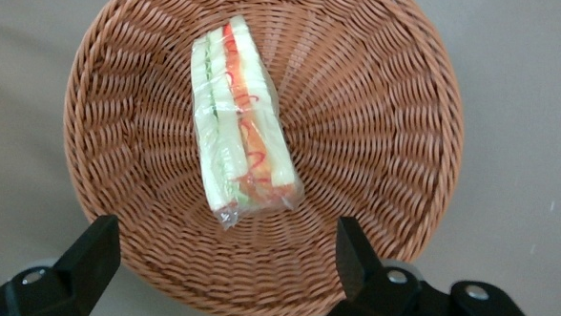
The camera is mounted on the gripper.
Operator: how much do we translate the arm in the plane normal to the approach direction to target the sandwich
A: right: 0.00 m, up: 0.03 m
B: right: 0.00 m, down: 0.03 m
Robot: A
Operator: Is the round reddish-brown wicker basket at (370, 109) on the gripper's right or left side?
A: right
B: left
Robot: A
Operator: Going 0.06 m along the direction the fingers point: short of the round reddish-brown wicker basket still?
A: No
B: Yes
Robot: B
